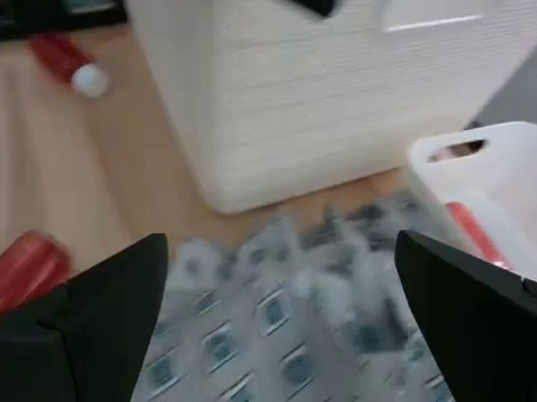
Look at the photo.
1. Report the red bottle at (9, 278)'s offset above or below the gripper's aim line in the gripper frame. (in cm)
Down: 8.3 cm
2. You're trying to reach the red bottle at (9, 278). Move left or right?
Left
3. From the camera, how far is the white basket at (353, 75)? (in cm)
23.1 cm
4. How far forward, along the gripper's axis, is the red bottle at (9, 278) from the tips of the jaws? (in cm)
11.3 cm
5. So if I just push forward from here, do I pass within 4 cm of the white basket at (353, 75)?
No
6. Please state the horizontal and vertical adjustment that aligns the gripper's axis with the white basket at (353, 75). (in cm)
Right: 4.8 cm and up: 4.0 cm
